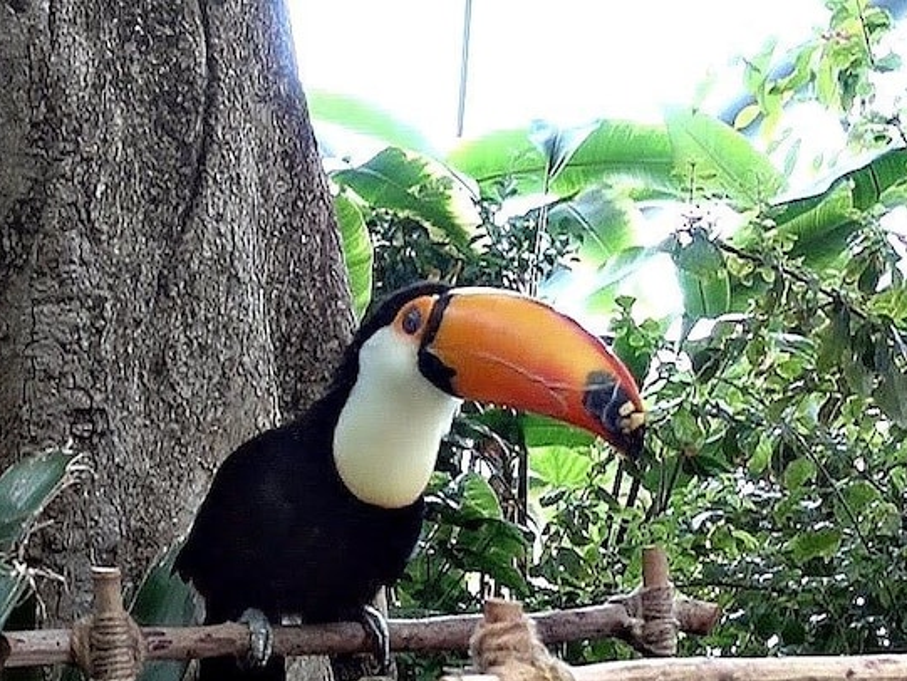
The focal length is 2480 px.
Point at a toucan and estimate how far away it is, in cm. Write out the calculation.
Pixel: (379, 465)
Endpoints: (200, 663), (554, 311)
Span in pixels = sqrt((554 - 200)^2 + (663 - 311)^2) = 499 px
True span: about 40.0 cm
Depth = focal length * true span / span in pixels = 2480 * 40.0 / 499 = 198.8 cm
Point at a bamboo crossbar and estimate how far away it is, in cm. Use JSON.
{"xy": [818, 671], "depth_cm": 163.4}
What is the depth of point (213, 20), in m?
2.267
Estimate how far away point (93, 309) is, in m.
2.155
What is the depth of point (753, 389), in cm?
248.6
